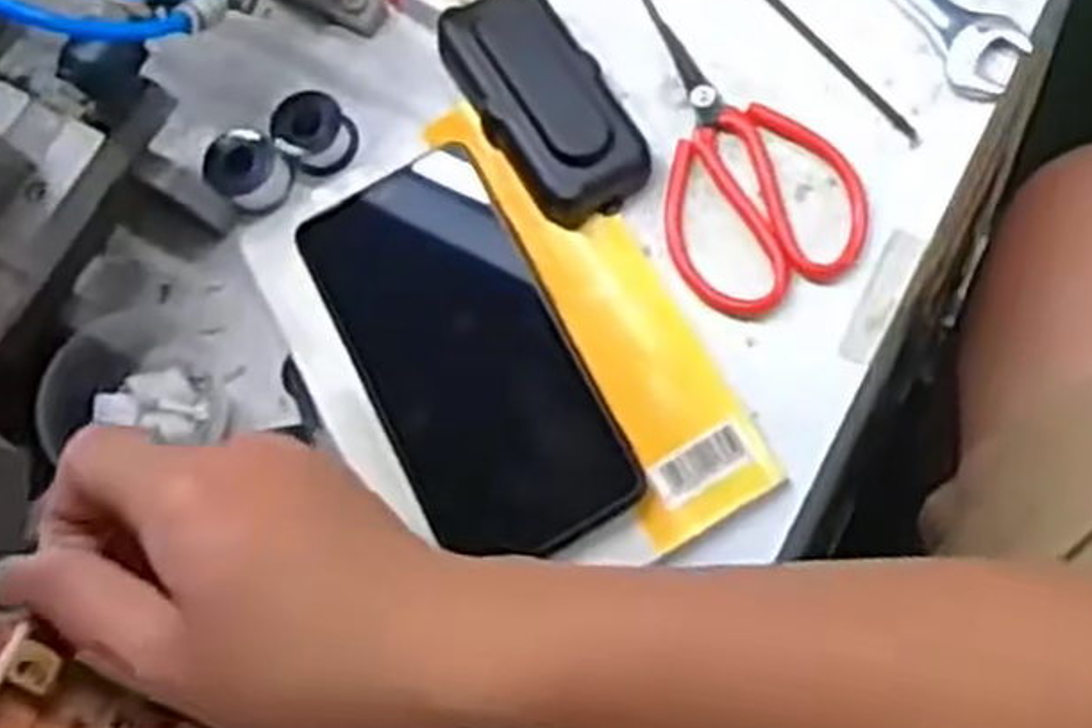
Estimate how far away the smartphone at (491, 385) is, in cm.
52.9
